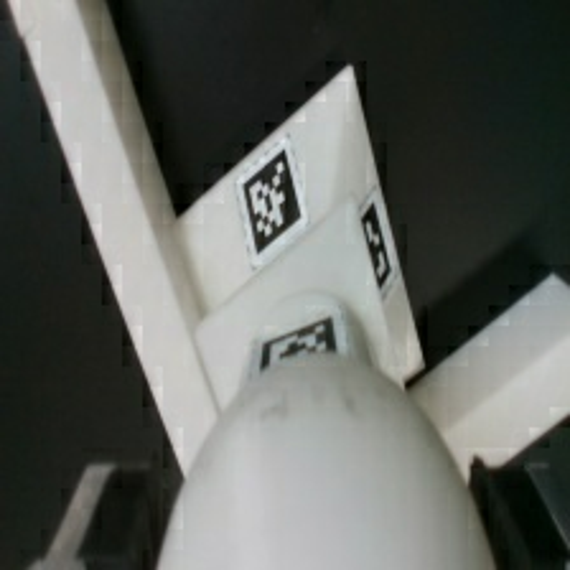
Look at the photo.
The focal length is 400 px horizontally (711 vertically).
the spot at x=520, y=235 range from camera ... 7.5 inches.
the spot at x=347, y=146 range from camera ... 6.5 inches.
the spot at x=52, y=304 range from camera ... 7.5 inches.
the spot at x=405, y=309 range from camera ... 7.2 inches.
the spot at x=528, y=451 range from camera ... 8.2 inches.
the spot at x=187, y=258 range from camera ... 6.9 inches.
